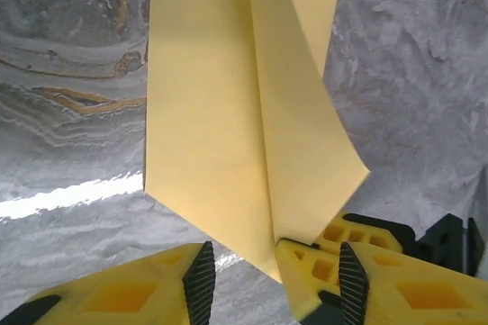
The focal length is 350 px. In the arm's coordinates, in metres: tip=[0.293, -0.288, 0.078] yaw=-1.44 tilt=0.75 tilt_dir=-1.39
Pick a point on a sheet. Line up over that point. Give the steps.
Sheet: at (223, 92)
Where the gripper would land: (160, 168)
Gap right in the picture ≈ 0.030 m
Gap up in the picture ≈ 0.024 m
Picture right, in the arm's axes = (cos(yaw), sin(yaw)) = (cos(-1.44), sin(-1.44)) = (0.130, -0.991)
Picture up, in the arm's axes = (-sin(yaw), cos(yaw)) = (0.991, 0.130)
Move = gap right × picture right + gap up × picture up = 0.030 × (0.130, -0.991) + 0.024 × (0.991, 0.130) = (0.028, -0.027) m
Target = tip + move = (0.293, -0.288) + (0.028, -0.027) = (0.321, -0.315) m
Distance to move = √(0.028² + (-0.027)²) = 0.039 m
Lined up to begin with (within 0.02 m)? 0.039 ≥ 0.02, so no
